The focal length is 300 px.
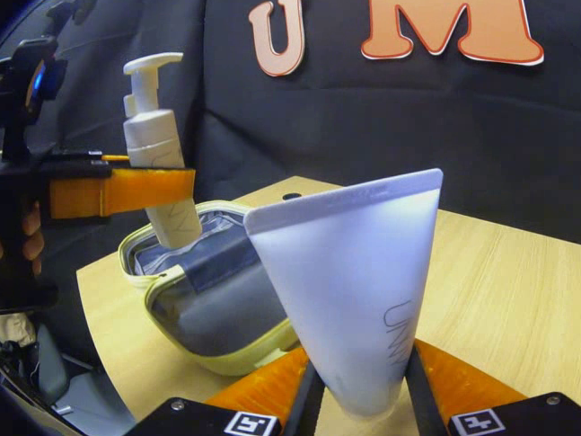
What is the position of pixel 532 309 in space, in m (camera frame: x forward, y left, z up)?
(0.291, -0.342, -0.158)

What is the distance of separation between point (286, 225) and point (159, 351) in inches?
17.02

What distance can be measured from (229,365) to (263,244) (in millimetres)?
284

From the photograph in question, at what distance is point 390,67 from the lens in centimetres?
48.9

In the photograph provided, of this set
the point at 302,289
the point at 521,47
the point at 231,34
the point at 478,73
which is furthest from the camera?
the point at 231,34

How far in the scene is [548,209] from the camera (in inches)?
15.48

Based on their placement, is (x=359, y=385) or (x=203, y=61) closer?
(x=359, y=385)

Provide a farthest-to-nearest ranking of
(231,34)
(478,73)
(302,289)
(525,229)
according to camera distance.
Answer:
(231,34) → (525,229) → (478,73) → (302,289)

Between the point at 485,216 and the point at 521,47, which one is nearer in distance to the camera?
the point at 521,47

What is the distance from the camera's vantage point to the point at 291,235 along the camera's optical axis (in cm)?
6.9

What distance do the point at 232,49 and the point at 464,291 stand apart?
103.2cm

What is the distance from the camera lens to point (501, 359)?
24.5 centimetres

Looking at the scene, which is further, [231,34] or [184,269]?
[231,34]

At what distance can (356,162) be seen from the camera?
2.306ft

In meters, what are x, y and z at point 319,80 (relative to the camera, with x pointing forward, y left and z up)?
(0.638, -0.052, 0.383)

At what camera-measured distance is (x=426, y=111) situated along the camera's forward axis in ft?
1.599

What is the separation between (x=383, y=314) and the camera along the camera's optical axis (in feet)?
0.265

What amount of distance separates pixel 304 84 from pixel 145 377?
77.7 cm

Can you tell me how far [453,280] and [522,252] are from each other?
0.564ft

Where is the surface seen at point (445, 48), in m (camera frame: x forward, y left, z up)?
(0.380, -0.255, 0.353)

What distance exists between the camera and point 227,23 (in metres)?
0.789

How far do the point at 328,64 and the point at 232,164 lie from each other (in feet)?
1.929

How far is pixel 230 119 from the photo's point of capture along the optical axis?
101.9 centimetres
